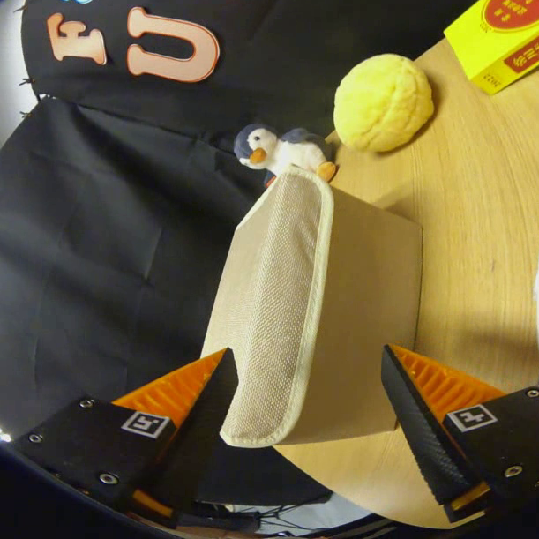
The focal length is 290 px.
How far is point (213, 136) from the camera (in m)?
0.98
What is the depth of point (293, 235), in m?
0.23
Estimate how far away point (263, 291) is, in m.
0.20
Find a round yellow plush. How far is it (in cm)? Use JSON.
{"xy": [385, 96], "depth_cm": 32.3}
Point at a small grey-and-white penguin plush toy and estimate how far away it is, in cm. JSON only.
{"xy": [266, 151], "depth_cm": 56.8}
